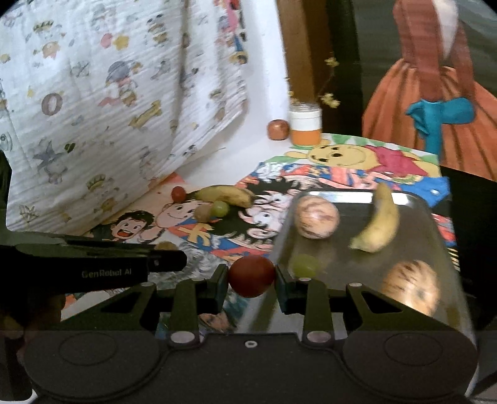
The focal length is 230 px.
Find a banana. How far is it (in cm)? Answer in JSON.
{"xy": [380, 230], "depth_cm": 22.5}
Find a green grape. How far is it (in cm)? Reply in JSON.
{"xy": [220, 209], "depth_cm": 33.5}
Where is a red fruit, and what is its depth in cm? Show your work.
Position in the image: (252, 274)
Edges: (235, 291), (267, 259)
Size in pixels = √((267 − 235)² + (291 − 259)²) = 45 px
Physical size ≈ 2.7 cm
Depth = focal length × physical size / size in pixels = 230 × 2.7 / 45 = 13.8 cm
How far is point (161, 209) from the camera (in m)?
0.39
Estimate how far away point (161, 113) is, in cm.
37.4
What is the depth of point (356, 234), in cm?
26.8
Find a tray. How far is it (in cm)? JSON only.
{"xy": [418, 239], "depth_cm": 23.0}
